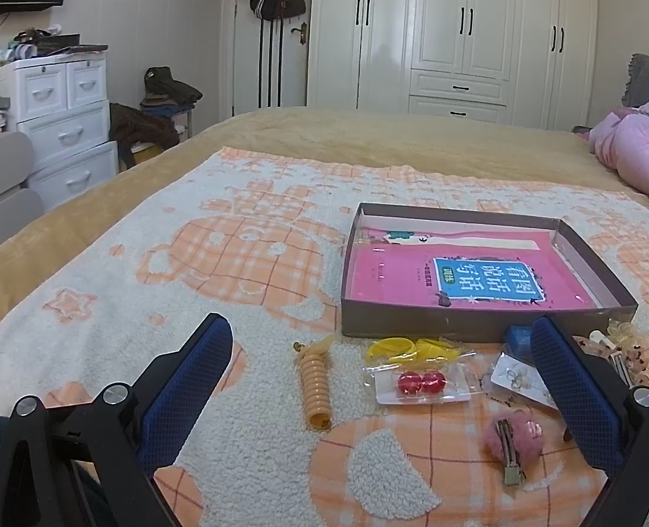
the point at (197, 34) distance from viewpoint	2.53 m
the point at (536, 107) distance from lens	2.38 m
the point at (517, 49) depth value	2.19 m
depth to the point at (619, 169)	0.82 m
